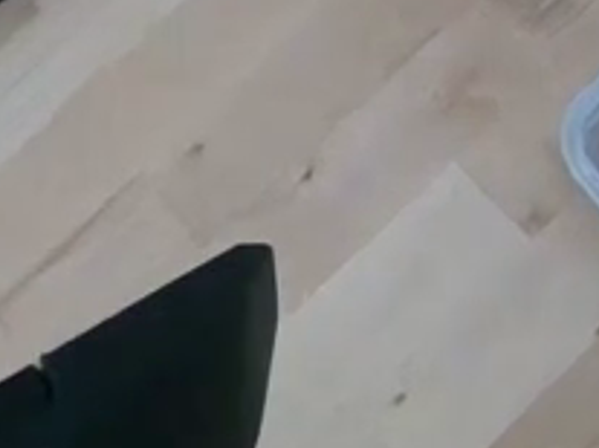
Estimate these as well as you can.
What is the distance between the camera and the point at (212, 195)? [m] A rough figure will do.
0.42
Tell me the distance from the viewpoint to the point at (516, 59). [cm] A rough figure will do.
39
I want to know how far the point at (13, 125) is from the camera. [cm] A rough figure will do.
45
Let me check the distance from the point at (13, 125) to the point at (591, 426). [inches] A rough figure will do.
11
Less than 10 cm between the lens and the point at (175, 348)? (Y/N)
Y
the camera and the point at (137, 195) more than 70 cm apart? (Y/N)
N
